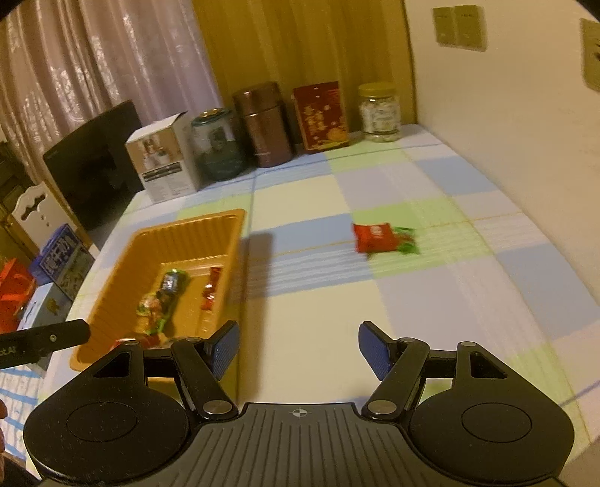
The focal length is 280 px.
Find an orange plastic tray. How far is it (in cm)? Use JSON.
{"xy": [197, 244], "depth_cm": 43.1}
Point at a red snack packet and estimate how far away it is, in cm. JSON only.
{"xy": [374, 239], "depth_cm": 35.2}
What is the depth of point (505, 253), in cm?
30.9
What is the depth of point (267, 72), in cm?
56.7
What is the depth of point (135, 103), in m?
1.233
